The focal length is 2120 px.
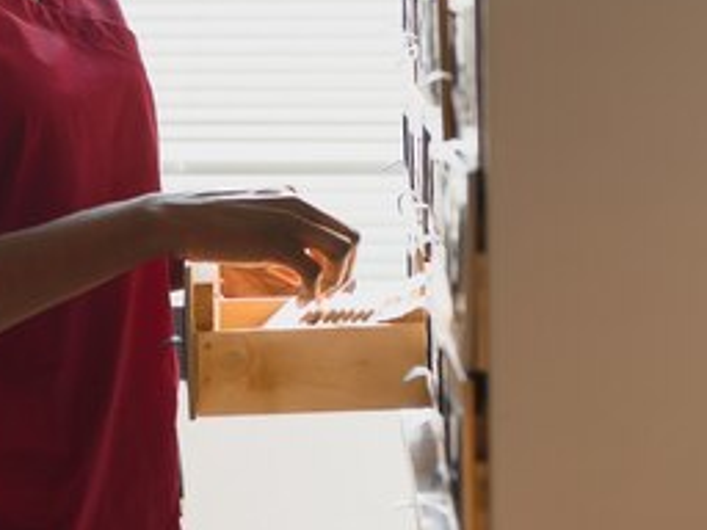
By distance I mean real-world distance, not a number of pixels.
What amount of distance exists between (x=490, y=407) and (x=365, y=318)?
360 millimetres

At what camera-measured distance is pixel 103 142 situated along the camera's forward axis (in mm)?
1299

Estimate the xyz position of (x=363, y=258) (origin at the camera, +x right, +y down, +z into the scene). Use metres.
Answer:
(0.01, -0.01, 2.28)

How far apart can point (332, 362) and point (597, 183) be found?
0.33 metres

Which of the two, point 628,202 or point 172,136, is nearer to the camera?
point 628,202

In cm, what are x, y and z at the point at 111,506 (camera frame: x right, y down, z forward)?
(-15, 15, 134)

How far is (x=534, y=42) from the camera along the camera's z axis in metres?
0.96

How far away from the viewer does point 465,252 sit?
1.01 m

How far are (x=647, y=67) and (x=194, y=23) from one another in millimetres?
1309

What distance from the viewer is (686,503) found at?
100 centimetres

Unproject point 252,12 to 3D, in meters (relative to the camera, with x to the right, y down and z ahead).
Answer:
(-0.11, -0.27, 2.24)

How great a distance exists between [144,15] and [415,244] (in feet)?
2.58

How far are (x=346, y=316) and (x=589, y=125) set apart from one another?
0.42m

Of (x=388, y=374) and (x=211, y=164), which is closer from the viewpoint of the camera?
(x=388, y=374)

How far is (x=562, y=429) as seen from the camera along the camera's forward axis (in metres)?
1.00

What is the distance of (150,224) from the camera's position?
3.73ft

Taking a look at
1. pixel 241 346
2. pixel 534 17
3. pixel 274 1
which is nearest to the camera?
pixel 534 17

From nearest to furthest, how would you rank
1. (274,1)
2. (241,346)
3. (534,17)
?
(534,17) < (241,346) < (274,1)

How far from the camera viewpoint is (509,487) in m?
1.00

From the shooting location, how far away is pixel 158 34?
7.32 ft

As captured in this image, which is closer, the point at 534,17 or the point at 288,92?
the point at 534,17

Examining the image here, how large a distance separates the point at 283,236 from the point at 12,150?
0.20 meters

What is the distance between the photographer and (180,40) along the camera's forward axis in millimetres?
2234
